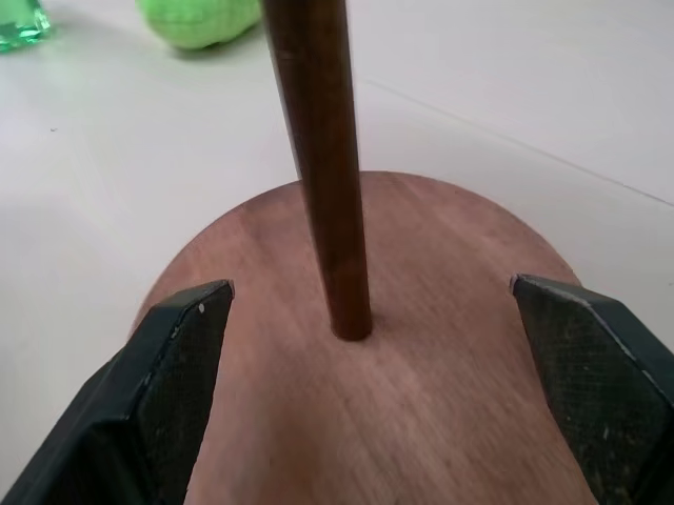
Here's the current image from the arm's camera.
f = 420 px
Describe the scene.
A dark brown rod stands over a reddish-brown wooden disc on a white surface, with two black gripper fingers reaching in from the lower corners. Near the top left are a bright green, rounded object and part of a shiny, clear green one.
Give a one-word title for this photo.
Gripping
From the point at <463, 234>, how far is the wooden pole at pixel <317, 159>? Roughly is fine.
approx. 9cm
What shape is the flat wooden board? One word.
Round
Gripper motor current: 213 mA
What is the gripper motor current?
213 mA
